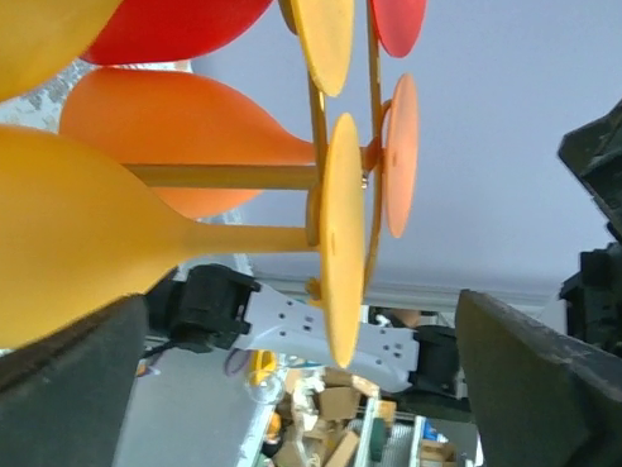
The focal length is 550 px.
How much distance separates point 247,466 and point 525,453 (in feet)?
3.27

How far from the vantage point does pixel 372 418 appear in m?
3.85

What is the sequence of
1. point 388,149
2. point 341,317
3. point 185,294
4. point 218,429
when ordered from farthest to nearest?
1. point 218,429
2. point 185,294
3. point 388,149
4. point 341,317

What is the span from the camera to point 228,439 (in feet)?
3.00

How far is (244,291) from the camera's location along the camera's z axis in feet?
1.87

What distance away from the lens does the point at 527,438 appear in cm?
10.0

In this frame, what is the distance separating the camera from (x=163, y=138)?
10.21 inches

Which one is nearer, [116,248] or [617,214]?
[116,248]

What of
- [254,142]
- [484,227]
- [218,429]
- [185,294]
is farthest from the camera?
[218,429]

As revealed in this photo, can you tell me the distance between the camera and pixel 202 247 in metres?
0.18

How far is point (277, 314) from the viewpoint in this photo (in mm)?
568

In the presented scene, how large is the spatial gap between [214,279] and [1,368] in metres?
0.48

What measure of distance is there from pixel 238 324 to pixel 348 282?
0.39 m

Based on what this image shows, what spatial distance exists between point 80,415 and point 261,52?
0.69 m

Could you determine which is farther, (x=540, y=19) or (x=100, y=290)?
(x=540, y=19)

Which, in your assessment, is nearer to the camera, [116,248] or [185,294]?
[116,248]

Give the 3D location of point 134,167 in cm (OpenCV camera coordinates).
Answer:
(-7.8, -2.9, 24.0)

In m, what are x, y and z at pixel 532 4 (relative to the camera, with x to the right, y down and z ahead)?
(0.250, -0.258, 0.608)

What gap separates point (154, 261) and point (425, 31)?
1.889ft

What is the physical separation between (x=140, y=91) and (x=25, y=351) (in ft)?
0.66

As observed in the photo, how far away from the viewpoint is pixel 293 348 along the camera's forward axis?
1.874ft

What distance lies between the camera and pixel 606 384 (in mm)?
80

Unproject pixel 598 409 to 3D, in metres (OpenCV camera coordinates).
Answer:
(0.040, 0.025, 0.076)
